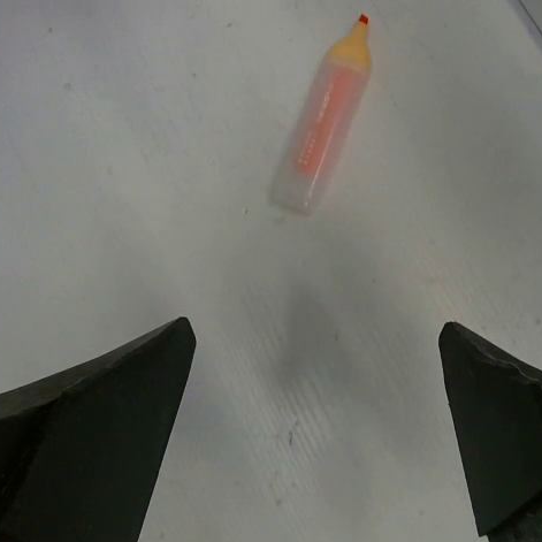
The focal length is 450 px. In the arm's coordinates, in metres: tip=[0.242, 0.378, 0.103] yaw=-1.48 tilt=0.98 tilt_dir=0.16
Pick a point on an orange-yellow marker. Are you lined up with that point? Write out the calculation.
Orange-yellow marker: pixel (319, 135)
Spot straight below the gripper: (337, 329)
Error right in the picture ≈ -0.008 m
Error up in the picture ≈ 0.095 m
Picture right, in the arm's axes = (cos(yaw), sin(yaw)) = (cos(-1.48), sin(-1.48)) = (0.091, -0.996)
Picture up, in the arm's axes = (-sin(yaw), cos(yaw)) = (0.996, 0.091)
Move = error right × picture right + error up × picture up = -0.008 × (0.091, -0.996) + 0.095 × (0.996, 0.091) = (0.094, 0.017) m
Target = tip + move = (0.242, 0.378) + (0.094, 0.017) = (0.336, 0.395) m
Distance to move = √(0.094² + 0.017²) = 0.096 m
Lined up (within 0.02 m)? 0.096 ≥ 0.02, so no
